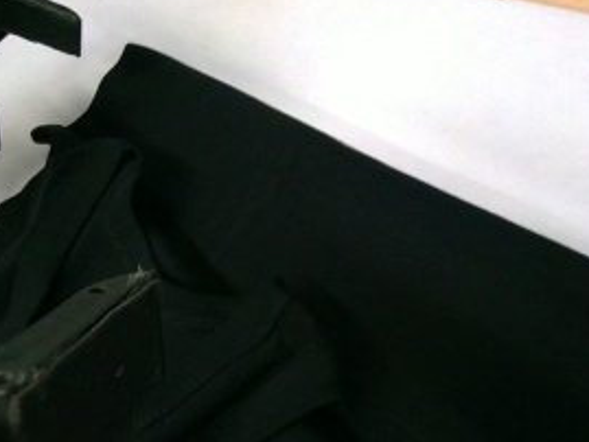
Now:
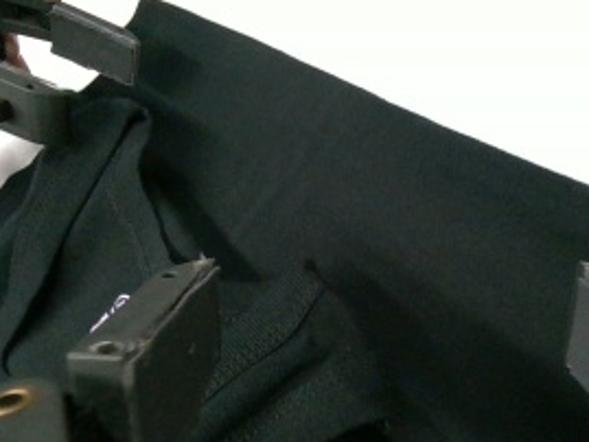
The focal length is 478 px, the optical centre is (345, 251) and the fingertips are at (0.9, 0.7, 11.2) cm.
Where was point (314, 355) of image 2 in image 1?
[283, 353]
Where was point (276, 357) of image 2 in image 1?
[254, 356]
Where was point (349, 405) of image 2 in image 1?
[311, 392]
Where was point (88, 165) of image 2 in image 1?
[85, 197]
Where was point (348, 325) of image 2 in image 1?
[311, 328]
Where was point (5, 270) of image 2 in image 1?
[8, 288]
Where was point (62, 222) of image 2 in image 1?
[61, 246]
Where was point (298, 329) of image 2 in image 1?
[270, 333]
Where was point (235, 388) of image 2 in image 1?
[220, 380]
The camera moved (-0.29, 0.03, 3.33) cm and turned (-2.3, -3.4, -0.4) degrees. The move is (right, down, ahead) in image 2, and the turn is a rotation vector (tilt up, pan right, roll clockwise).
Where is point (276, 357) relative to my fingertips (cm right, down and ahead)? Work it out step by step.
In image 1: (254, 356)
Lens distortion: small
Without the rotation = (254, 356) rotated by (2.3, 3.4, 0.4) degrees = (283, 335)
Parallax in y = 335 - 357 = -22 px
Pixels from centre = 335 - 251 = 84 px
Depth = (focal length · move down - pixels from centre · move ahead) / parallax = (478 · 0.03 - 84 · 3.33) / (-22) = (14.34 - 279.72) / (-22) = -265.38 / (-22) = 12.1 cm
Right of the camera = (x - centre x) · depth / focal length = (276 - 345) · 12.1 / 478 = -1.7 cm
Down from the camera = (y - centre y) · depth / focal length = (357 - 251) · 12.1 / 478 = 2.7 cm
Offset = (right, down, depth) - fingertips = (-1.7, 2.7, 12.1) - (0.9, 0.7, 11.2) = (-2.6, 2.0, 0.9) cm
Is that point where the fingertips would close? no
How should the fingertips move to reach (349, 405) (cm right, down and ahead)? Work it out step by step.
In image 1: (311, 392)
Lens distortion: small
Without the rotation = (311, 392) rotated by (2.3, 3.4, 0.4) degrees = (339, 371)
Parallax in y = 371 - 405 = -34 px
Pixels from centre = 371 - 251 = 120 px
Depth = (focal length · move down - pixels from centre · move ahead) / parallax = (478 · 0.03 - 120 · 3.33) / (-34) = (14.34 - 399.6) / (-34) = -385.26 / (-34) = 11.3 cm
Right of the camera = (x - centre x) · depth / focal length = (349 - 345) · 11.3 / 478 = 0.1 cm
Down from the camera = (y - centre y) · depth / focal length = (405 - 251) · 11.3 / 478 = 3.6 cm
Offset = (right, down, depth) - fingertips = (0.1, 3.6, 11.3) - (0.9, 0.7, 11.2) = (-0.8, 2.9, 0.1) cm
Is that point where the fingertips would close? no
